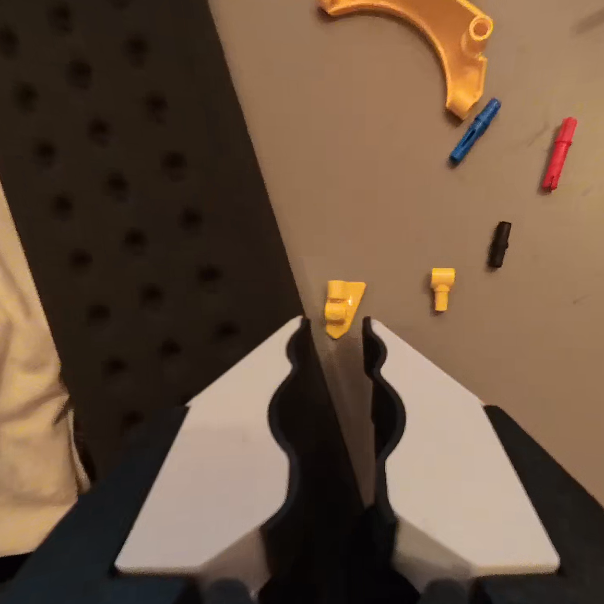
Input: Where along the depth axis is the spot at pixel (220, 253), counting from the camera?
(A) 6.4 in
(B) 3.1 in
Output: (A) 6.4 in
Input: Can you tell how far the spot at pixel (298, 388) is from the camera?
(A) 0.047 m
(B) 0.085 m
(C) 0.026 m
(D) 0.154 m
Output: (D) 0.154 m
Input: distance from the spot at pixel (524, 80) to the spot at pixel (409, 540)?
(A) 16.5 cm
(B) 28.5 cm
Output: (A) 16.5 cm
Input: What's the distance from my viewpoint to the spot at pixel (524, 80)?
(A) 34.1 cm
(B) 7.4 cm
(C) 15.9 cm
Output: (C) 15.9 cm
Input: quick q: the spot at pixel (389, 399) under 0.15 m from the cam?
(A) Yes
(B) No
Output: (A) Yes
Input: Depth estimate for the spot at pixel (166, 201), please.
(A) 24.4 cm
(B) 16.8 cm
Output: (B) 16.8 cm
